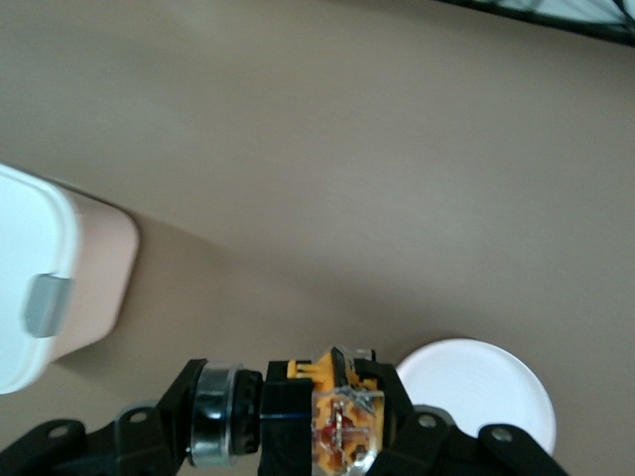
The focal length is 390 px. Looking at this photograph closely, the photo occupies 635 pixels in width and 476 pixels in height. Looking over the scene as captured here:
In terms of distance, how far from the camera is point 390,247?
47.7 cm

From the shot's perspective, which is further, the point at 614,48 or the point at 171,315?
the point at 171,315

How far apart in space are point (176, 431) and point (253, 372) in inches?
1.20

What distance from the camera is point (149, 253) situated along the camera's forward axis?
54.7 cm

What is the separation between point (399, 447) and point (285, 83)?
0.49 metres

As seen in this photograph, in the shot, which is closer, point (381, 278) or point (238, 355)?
point (381, 278)

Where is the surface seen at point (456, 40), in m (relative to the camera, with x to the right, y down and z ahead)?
(0.168, -0.244, 0.466)

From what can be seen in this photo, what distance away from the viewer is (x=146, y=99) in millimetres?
554

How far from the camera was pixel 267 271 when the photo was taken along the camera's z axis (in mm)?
510

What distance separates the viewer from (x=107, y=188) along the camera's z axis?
0.56 meters

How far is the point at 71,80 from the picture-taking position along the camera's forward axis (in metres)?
0.58

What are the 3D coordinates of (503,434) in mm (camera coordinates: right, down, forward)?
(49, 52, 102)

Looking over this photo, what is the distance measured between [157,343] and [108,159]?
0.920 feet

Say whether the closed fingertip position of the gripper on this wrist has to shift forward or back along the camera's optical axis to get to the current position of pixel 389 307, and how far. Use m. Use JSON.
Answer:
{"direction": "forward", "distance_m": 0.312}

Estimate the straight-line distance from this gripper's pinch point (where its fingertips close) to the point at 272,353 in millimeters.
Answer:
357

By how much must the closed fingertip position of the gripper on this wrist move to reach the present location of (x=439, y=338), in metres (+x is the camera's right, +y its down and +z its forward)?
(0.155, 0.060, 0.299)

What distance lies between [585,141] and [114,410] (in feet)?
2.33

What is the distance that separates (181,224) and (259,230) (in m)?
0.12

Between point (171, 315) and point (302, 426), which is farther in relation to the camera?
point (171, 315)

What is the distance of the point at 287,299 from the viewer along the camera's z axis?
1.651 ft

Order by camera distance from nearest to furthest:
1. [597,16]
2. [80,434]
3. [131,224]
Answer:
[80,434] < [597,16] < [131,224]

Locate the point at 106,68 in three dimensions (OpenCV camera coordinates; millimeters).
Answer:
(-319, -256, 570)

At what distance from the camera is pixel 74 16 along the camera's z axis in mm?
584

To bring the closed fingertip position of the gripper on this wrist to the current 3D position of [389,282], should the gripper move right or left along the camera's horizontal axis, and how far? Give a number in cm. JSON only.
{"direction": "right", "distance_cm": 9.7}

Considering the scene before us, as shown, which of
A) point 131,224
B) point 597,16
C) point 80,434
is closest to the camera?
point 80,434

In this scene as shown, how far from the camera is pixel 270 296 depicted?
0.51 m

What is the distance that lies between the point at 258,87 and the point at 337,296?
0.30 metres
